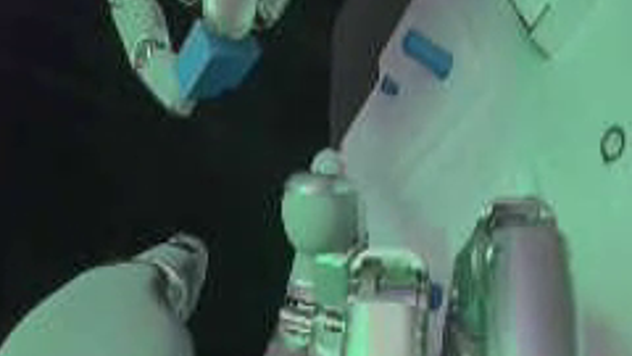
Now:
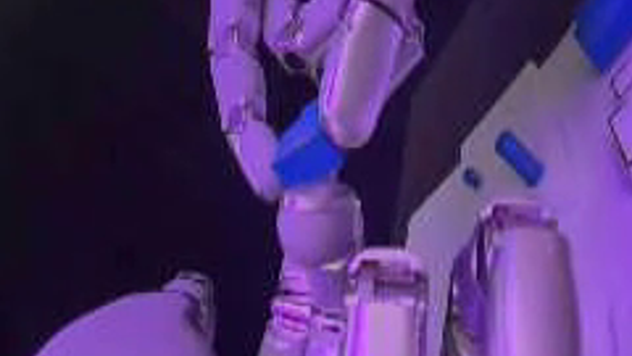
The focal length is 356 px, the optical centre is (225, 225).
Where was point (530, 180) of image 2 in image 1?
[442, 74]
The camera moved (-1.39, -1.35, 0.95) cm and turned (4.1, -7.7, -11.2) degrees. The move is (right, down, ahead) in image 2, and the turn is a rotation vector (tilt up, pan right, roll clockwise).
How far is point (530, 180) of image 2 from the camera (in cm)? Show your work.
Same point in image 1: (442, 74)
Lens distortion: too large to triangulate
Depth by eye ≈ 19.1 cm
